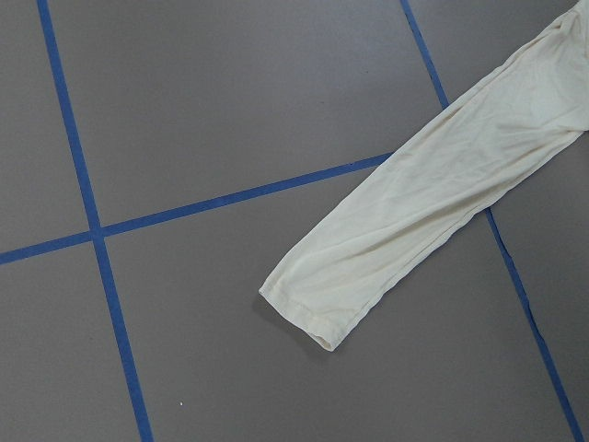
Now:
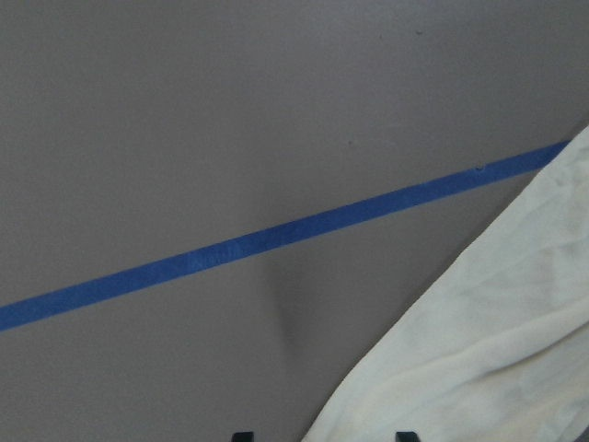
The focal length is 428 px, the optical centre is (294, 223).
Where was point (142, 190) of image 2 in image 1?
[194, 173]
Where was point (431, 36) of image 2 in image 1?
[325, 106]
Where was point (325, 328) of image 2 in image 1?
[276, 234]
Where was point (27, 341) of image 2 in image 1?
[145, 235]
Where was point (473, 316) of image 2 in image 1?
[345, 229]
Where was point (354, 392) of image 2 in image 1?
[289, 260]
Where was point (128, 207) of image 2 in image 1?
[188, 180]
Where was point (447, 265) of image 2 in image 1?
[333, 208]
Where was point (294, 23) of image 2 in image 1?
[261, 101]
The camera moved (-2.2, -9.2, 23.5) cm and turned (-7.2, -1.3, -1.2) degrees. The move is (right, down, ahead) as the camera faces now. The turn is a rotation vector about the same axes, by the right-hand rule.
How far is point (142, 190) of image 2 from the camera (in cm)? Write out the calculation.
Same point in image 1: (194, 173)
Lens distortion: small
Corrected for the turn = (194, 173) rotated by (7.2, 1.3, 1.2) degrees = (204, 116)
Parallax in y = 116 - 190 = -74 px
Pixels from centre = 116 - 223 = -107 px
Depth = (focal length * move down - pixels from centre * move ahead) / parallax = (428 * (-9.2) - (-107) * 23.5) / (-74) = (-3937.6 - (-2514.5)) / (-74) = -1423.1 / (-74) = 19.2 cm
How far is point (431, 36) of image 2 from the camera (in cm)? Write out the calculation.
Same point in image 1: (325, 106)
Lens distortion: small
Corrected for the turn = (325, 106) rotated by (7.2, 1.3, 1.2) degrees = (340, 46)
Parallax in x = 340 - 431 = -91 px
Pixels from centre = 340 - 294 = 46 px
Depth = (focal length * move right - pixels from centre * move ahead) / parallax = (428 * (-2.2) - 46 * 23.5) / (-91) = (-941.6 - 1081) / (-91) = -2022.6 / (-91) = 22.2 cm
